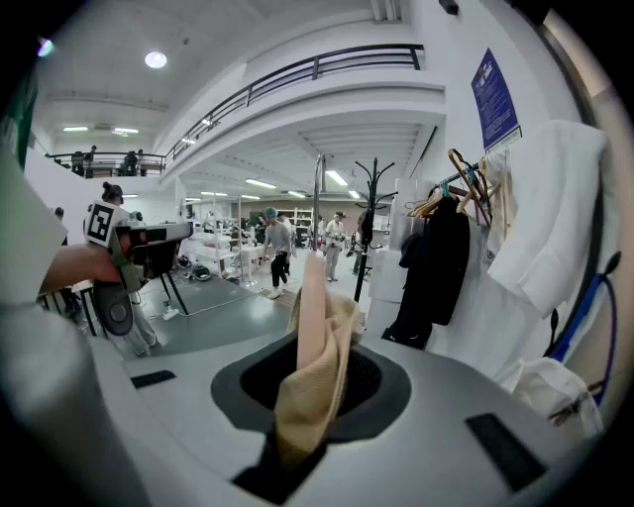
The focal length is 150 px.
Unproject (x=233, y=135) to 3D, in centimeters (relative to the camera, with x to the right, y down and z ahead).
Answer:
(-130.9, -187.3, 179.4)

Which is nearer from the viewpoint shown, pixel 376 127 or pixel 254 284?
pixel 376 127

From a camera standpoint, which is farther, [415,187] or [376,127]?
[376,127]

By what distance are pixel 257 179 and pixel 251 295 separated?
367.8cm

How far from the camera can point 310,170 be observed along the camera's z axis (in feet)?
12.391

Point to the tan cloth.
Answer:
[314,381]

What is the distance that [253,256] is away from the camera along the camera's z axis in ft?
10.900

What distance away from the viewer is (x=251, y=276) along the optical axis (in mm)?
3444

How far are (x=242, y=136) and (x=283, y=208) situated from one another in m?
3.758

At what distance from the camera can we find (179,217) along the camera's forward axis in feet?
10.406

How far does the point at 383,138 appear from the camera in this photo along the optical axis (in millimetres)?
1916

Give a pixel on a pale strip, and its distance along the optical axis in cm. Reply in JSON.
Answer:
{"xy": [312, 306], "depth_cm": 8.0}

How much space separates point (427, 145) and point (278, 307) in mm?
3107

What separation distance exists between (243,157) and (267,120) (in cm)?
202.1

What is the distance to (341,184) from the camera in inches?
162.41

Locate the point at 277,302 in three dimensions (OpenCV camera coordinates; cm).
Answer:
(-58.6, 72.3, 215.4)

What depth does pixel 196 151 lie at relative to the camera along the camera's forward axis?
228.3cm

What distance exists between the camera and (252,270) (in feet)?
12.276

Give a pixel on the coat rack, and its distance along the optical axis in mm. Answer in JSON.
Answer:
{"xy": [369, 228], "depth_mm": 1159}

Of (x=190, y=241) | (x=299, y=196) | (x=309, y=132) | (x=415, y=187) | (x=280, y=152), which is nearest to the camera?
(x=415, y=187)
